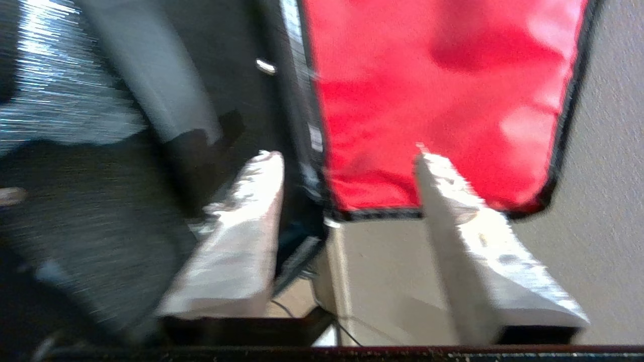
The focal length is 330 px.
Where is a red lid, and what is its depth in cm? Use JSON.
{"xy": [428, 75], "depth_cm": 25.0}
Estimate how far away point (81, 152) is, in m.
0.17
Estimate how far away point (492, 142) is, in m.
0.25
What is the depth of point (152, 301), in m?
0.22
